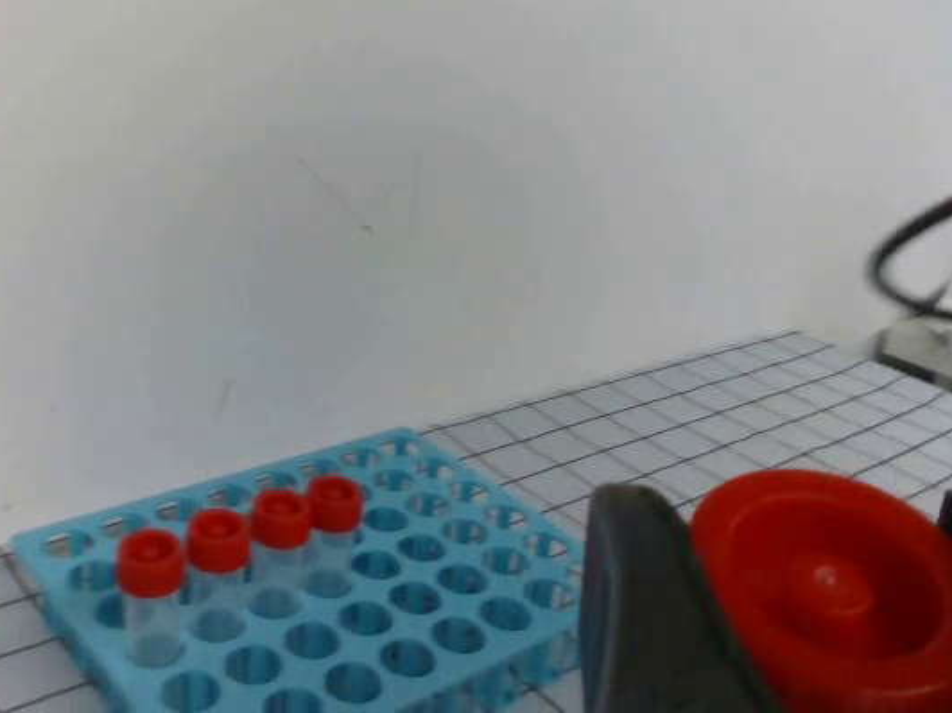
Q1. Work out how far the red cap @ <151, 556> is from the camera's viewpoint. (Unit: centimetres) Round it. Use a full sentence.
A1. Measured from the camera, the red cap @ <151, 556> is 51 cm away.

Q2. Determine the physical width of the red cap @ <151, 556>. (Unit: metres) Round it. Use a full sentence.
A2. The estimated width of the red cap @ <151, 556> is 0.03 m.

